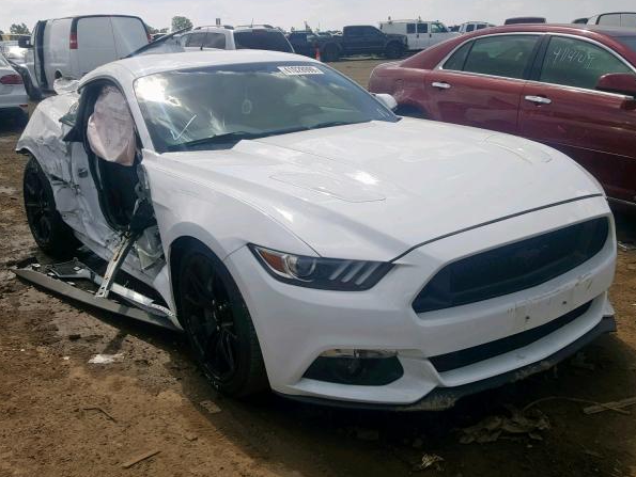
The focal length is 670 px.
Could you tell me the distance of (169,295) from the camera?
344cm

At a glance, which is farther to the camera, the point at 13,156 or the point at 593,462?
the point at 13,156

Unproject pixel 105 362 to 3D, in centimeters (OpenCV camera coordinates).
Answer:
(-115, 67, 363)

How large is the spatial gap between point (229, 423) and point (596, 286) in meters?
1.75

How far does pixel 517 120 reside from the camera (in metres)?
5.68

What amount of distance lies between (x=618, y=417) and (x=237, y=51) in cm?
330

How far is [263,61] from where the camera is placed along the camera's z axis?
14.4 feet

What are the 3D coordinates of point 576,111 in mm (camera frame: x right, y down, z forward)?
(2042, -1004, 5298)

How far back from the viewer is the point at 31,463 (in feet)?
9.08

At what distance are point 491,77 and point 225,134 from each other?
3.23 meters

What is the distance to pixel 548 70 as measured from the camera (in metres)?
5.67

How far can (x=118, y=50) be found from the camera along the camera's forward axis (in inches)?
576

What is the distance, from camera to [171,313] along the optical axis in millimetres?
3498

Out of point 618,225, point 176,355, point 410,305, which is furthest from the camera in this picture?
point 618,225

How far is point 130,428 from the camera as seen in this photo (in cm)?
298

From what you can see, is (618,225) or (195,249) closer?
(195,249)

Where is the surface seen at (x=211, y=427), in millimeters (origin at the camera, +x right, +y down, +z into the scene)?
(-471, 833, 2953)

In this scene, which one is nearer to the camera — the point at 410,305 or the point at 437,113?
the point at 410,305

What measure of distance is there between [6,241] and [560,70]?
4927 mm

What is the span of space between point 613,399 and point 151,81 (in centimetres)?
297

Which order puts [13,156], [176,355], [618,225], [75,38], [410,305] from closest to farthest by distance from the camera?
1. [410,305]
2. [176,355]
3. [618,225]
4. [13,156]
5. [75,38]

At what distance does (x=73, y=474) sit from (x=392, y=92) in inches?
204

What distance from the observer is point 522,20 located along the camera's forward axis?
390 inches
